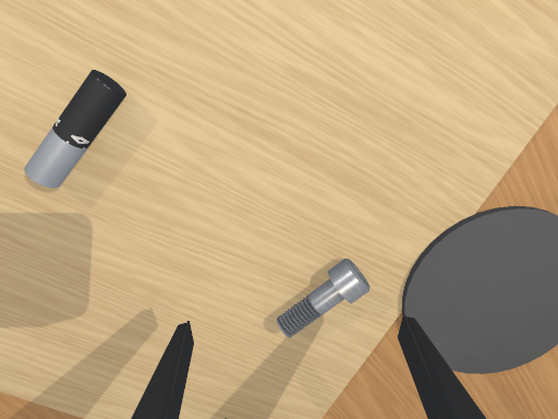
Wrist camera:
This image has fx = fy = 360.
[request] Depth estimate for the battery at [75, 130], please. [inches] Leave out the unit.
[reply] 5.4
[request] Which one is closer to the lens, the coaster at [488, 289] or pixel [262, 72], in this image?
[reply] pixel [262, 72]
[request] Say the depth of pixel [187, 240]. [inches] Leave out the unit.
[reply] 6.6
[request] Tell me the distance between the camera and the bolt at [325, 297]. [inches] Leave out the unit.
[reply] 6.5
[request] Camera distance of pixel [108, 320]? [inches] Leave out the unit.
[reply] 7.2
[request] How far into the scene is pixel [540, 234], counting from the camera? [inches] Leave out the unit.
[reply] 6.7
